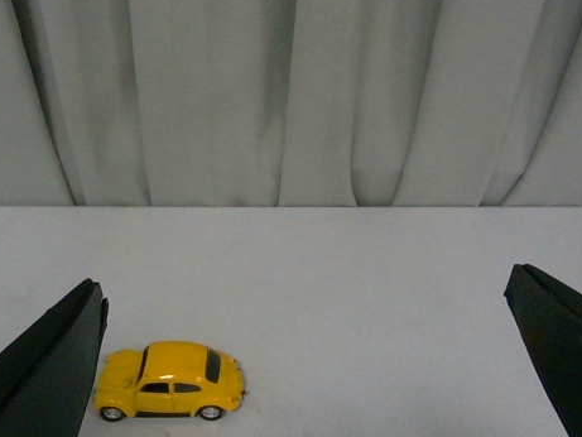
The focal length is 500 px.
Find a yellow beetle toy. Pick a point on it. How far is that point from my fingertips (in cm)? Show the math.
Where the fingertips would meet: pixel (283, 283), depth ≈ 10.0 cm
Yellow beetle toy: pixel (169, 380), depth ≈ 33.0 cm
Forward = object depth - fingertip depth = 33.0 - 10.0 = 23.0 cm
Right of the fingertips ≈ -5.7 cm
Down from the fingertips ≈ 11.6 cm
Distance = sqrt(forward^2 + right^2 + down^2) = sqrt(23.0^2 + (-5.7)^2 + 11.6^2) = 26.4 cm
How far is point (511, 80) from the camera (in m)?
0.443
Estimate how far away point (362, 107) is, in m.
0.484
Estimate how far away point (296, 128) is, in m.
0.485
